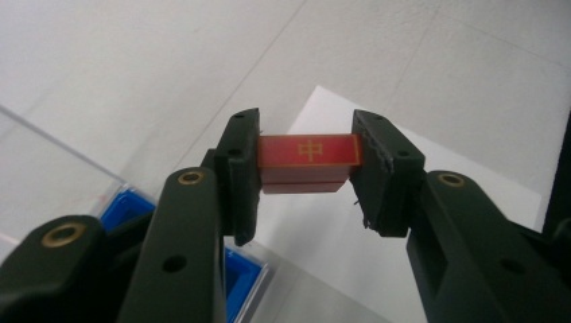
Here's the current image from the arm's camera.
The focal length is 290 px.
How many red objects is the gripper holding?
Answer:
Just one.
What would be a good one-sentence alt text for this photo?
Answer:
A black gripper holds a small red block with a gold symbol above a pale surface with a white sheet and a blue container.
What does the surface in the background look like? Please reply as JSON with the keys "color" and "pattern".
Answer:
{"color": "light grey or off-white", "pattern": "plain with thin straight lines"}
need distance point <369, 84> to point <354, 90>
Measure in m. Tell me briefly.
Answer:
About 0.012 m apart.
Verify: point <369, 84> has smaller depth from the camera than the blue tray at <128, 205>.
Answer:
Nope
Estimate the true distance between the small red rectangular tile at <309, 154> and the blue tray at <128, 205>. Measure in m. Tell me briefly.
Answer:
Roughly 0.102 m in a straight line.
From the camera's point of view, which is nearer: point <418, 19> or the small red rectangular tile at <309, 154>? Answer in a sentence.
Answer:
The small red rectangular tile at <309, 154> is nearer the lens.
